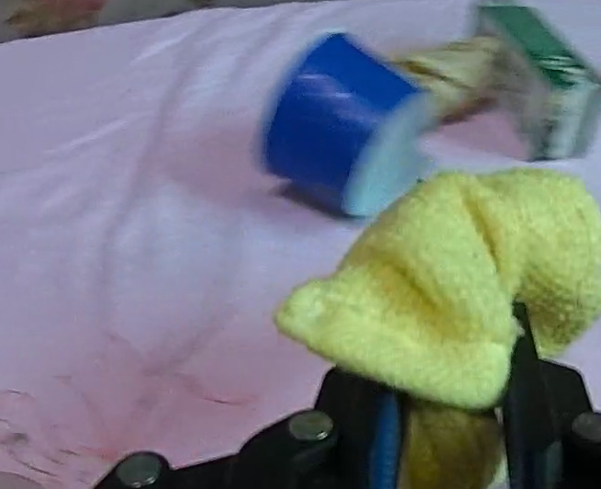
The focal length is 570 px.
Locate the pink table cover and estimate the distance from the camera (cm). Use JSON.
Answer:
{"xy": [10, 213], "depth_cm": 29.2}

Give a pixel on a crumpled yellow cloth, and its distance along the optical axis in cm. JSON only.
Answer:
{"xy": [460, 287], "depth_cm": 9.1}

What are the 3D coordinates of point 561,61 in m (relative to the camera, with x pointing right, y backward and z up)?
(0.148, -0.287, 0.106)

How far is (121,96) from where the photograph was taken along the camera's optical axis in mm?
372

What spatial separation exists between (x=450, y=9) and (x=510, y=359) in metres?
0.444

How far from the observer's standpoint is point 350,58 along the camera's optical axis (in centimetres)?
24.3

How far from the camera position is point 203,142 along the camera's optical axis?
331 millimetres

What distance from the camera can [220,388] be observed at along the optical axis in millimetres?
218

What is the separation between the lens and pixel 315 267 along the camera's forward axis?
26.0 centimetres

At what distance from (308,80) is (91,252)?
5.40 inches

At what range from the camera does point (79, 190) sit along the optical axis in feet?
0.998

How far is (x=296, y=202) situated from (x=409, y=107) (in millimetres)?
83

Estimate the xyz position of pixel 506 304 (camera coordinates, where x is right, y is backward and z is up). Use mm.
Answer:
(35, -93, -11)

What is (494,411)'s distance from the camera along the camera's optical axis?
9.3 centimetres

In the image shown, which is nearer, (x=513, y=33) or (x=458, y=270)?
(x=458, y=270)

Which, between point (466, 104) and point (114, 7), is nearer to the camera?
point (466, 104)

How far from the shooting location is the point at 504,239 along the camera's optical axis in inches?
3.83

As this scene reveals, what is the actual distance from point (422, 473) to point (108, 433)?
0.147 meters
